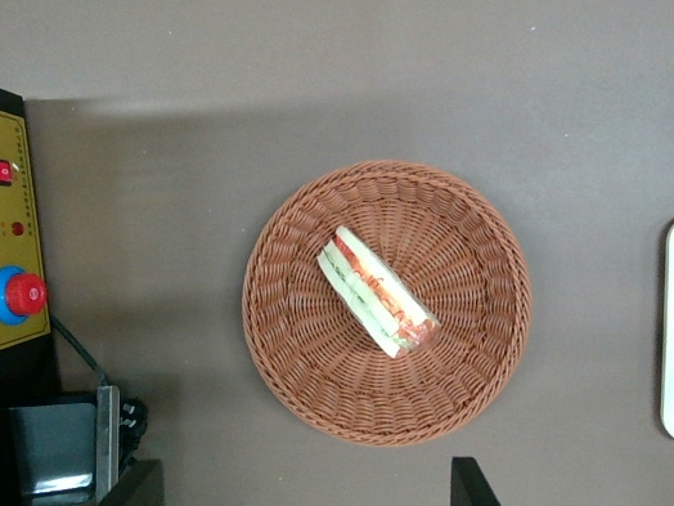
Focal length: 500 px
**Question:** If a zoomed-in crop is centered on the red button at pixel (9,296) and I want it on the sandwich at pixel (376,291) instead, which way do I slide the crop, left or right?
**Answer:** Right.

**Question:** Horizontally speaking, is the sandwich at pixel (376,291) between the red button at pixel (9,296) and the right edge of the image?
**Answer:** Yes.

